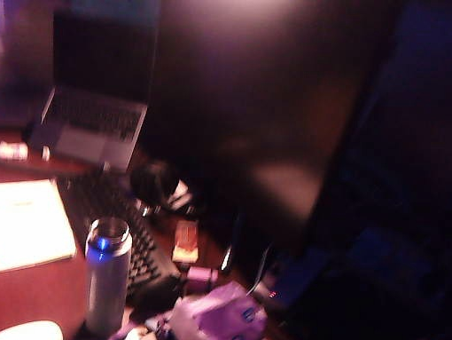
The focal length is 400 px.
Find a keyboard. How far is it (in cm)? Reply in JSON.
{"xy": [80, 110], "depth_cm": 119.8}
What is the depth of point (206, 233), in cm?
97.3
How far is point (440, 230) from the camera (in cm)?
101.6
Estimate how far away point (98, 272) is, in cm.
60.5
